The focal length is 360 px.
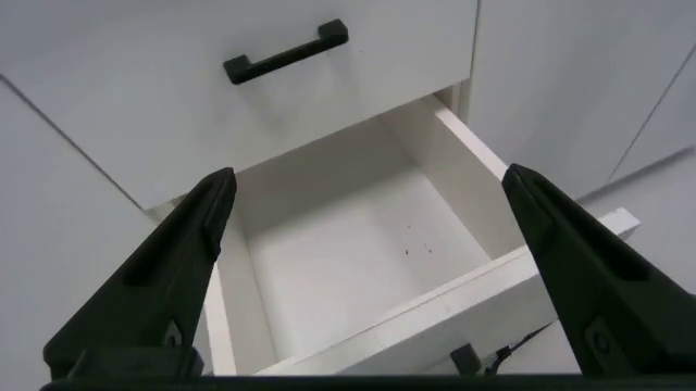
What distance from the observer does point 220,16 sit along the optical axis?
258 millimetres

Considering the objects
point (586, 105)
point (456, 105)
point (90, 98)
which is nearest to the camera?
point (90, 98)

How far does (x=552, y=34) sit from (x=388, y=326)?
373 mm

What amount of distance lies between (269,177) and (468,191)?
0.308 meters

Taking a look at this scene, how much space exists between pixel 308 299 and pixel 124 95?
0.970 ft

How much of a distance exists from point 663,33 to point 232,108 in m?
0.583

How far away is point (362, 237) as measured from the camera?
485 millimetres

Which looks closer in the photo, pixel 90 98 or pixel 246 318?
pixel 90 98

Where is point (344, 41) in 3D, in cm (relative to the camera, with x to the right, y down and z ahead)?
(-0.2, -13.1, 29.0)

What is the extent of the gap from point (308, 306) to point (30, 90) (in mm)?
332

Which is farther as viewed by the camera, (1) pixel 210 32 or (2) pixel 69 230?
(2) pixel 69 230

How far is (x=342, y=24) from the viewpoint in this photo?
0.951 feet

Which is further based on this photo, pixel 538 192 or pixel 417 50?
pixel 417 50

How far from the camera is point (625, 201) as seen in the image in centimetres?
85.7

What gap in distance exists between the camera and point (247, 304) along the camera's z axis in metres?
0.384

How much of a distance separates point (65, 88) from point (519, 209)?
0.301 meters

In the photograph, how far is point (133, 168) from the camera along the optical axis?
31.2 centimetres

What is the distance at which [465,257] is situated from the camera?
44.5cm

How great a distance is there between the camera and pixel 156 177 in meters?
0.326

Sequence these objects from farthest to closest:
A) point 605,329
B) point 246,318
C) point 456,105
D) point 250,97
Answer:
point 456,105
point 246,318
point 250,97
point 605,329

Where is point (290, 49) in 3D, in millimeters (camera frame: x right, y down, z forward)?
(-43, -119, 278)

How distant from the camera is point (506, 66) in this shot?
0.402 meters

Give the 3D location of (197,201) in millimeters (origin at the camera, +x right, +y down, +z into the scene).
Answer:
(-45, 0, 108)
